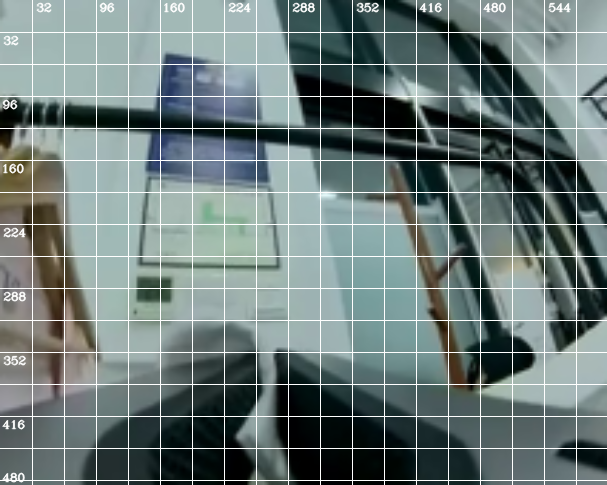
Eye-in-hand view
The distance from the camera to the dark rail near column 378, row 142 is 394 mm.
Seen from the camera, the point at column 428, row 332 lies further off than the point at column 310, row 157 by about 399 mm.
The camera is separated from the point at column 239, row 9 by 1059 mm.
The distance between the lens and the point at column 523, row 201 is 1940 mm.
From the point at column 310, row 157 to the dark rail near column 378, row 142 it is 497 mm.
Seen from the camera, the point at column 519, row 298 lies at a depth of 1558 mm.
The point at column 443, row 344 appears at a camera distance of 660 mm.
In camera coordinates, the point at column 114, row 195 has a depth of 601 mm.
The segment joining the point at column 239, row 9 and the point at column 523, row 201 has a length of 2053 mm.
